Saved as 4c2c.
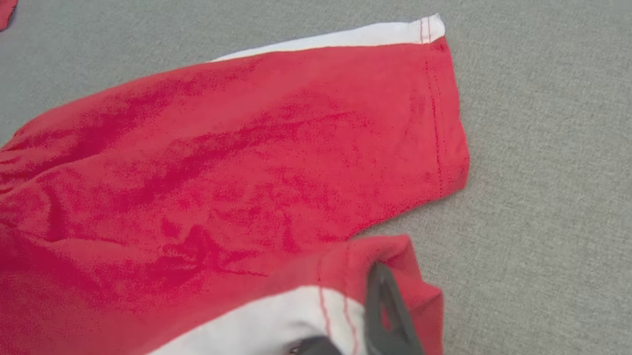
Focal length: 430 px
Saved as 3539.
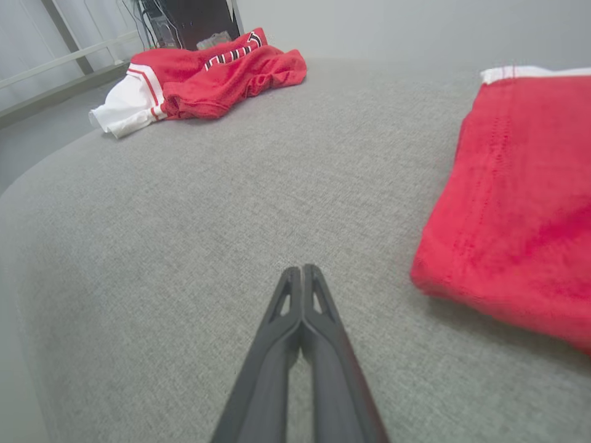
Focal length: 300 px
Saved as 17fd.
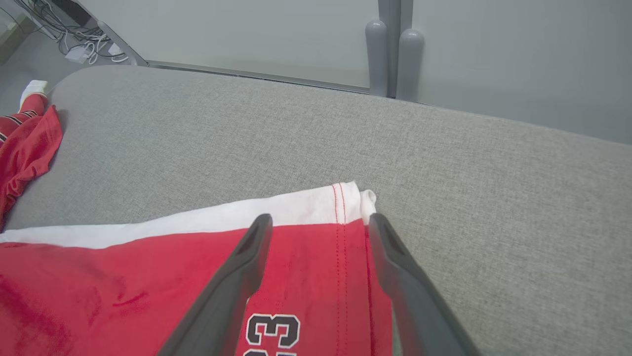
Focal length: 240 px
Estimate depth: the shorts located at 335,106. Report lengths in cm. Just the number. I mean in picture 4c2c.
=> 28.2
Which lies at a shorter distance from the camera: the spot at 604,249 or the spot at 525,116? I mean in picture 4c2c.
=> spot at 604,249
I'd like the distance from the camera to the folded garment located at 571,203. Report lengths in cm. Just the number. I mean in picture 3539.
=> 9.8
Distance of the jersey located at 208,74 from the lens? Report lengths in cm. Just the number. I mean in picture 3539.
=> 33.1
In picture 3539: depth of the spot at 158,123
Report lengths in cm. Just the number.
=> 35.4
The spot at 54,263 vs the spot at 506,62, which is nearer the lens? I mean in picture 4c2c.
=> spot at 54,263
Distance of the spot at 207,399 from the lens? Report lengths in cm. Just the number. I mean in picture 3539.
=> 11.7
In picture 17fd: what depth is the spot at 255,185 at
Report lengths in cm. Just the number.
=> 19.7
